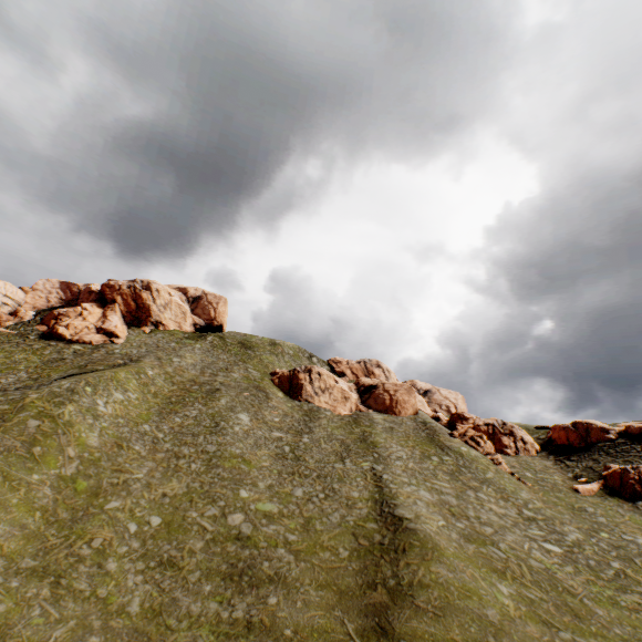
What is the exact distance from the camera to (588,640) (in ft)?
60.8

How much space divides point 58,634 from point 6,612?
9.42 ft

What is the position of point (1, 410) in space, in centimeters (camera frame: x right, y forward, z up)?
(-2722, 3005, -774)

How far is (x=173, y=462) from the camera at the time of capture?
32565 millimetres

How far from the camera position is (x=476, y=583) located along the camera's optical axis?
21.0m

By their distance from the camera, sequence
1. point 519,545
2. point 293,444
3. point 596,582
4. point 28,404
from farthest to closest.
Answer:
point 293,444, point 28,404, point 519,545, point 596,582

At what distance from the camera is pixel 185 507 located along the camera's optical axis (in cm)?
2703

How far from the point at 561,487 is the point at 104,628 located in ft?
145

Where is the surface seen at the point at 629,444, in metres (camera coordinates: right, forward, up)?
(40.52, 45.97, -16.44)

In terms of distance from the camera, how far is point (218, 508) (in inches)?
1077

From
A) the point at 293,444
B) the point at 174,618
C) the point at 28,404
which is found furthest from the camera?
the point at 293,444

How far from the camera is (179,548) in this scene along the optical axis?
2291 cm

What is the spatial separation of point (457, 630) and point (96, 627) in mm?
18044

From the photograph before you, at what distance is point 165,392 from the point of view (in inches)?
1859

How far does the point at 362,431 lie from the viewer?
4579 centimetres

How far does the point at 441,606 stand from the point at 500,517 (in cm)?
1483

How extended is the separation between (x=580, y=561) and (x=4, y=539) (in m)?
38.7

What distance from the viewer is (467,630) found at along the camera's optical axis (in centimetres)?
1774

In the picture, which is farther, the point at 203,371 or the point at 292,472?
the point at 203,371

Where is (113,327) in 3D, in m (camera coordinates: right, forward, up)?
(-37.66, 64.35, -1.42)

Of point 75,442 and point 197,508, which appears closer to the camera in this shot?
point 197,508

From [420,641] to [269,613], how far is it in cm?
780

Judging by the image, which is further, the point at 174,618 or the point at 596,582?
the point at 596,582
